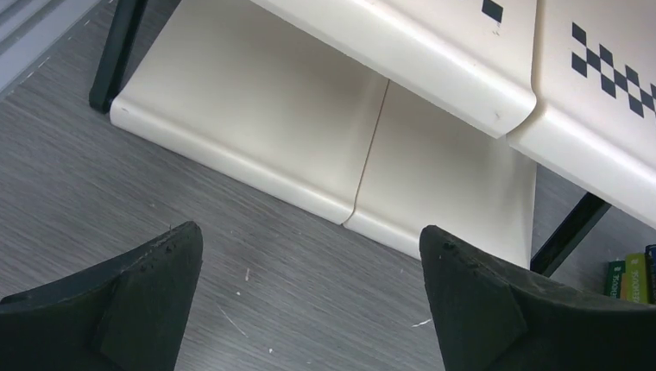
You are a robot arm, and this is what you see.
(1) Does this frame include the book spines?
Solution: yes
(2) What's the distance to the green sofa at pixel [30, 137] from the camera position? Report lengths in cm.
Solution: I can't tell, because I don't see any green sofa.
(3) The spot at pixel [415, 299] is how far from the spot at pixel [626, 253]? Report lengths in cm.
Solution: Roughly 37.7 cm.
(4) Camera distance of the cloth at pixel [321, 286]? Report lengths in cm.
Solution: No cloth in view, so I can't say.
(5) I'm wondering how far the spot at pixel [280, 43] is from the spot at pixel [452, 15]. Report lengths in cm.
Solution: Estimated: 25.6 cm.
